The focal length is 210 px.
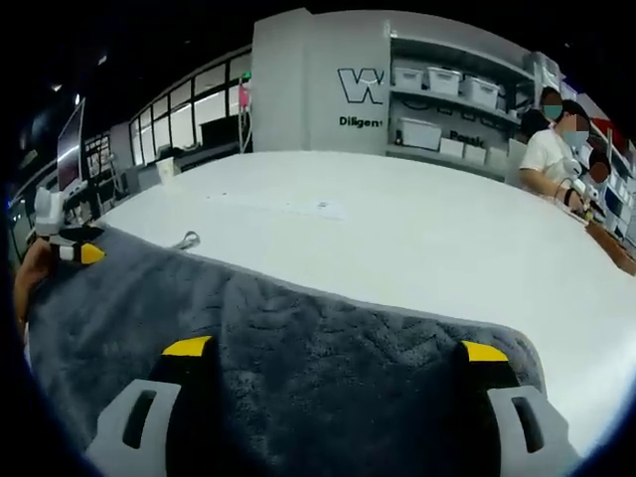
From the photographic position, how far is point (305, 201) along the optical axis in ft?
1.051

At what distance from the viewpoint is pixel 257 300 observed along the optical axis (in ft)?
0.394

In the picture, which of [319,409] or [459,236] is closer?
[319,409]

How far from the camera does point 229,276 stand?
15.7 centimetres

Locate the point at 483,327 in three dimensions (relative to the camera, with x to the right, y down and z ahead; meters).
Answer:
(0.109, 0.056, 0.110)

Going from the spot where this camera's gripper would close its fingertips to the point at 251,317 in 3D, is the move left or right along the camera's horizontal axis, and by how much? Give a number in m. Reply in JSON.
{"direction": "left", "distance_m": 0.056}

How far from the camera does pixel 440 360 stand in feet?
0.273

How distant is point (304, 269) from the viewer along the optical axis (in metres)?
0.181

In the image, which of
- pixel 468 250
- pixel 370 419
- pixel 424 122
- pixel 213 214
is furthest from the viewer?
pixel 424 122

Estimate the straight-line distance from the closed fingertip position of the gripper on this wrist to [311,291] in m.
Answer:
0.043

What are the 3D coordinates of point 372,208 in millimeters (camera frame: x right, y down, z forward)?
(64, -58, 298)

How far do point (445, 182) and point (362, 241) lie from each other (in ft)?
1.348

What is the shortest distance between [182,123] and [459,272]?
5.148 metres

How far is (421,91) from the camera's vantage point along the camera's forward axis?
126.6cm

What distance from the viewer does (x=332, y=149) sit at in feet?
7.719

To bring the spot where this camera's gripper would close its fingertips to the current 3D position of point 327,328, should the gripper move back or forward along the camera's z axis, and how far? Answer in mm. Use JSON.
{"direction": "back", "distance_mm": 22}

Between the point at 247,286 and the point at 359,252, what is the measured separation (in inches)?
4.39

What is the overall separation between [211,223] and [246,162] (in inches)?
20.71

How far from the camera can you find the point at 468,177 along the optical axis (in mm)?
595

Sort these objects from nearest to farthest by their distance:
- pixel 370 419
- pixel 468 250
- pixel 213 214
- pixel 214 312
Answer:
1. pixel 370 419
2. pixel 214 312
3. pixel 468 250
4. pixel 213 214

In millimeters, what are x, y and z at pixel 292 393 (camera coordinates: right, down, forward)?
(-15, 63, 74)

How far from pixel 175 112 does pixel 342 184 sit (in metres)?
5.178

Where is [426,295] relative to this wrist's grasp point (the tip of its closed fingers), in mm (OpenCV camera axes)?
(67, -17, 24)

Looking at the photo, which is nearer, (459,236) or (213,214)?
(459,236)

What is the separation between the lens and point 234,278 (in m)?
0.154

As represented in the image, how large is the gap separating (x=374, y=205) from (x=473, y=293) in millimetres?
200

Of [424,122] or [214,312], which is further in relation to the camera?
[424,122]
